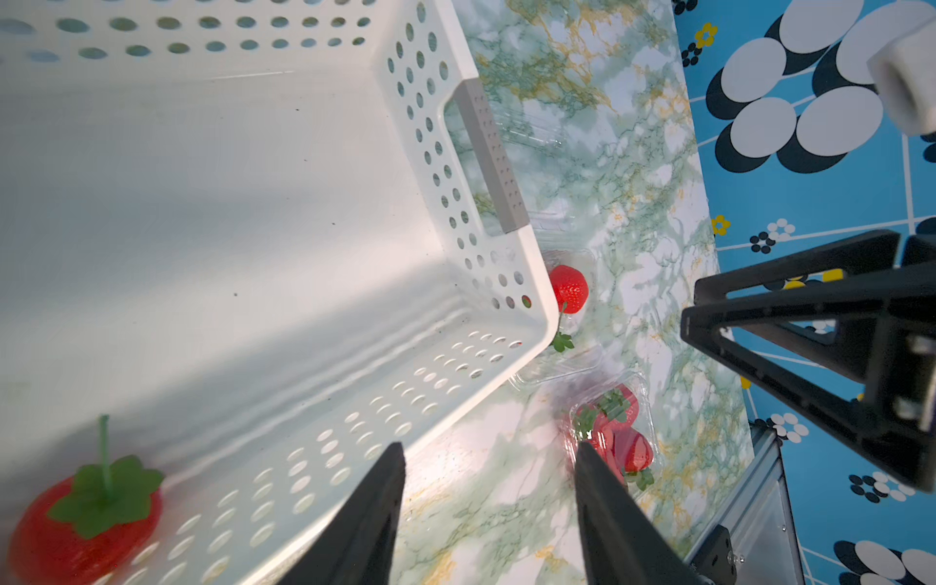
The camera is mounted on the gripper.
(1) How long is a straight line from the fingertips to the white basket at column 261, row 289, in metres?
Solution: Looks like 0.160 m.
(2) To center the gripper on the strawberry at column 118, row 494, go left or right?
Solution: Left, as far as I can tell.
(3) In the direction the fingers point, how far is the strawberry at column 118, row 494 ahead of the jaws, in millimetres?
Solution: Around 20 mm to go.
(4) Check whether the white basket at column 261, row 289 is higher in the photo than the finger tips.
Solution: Yes.
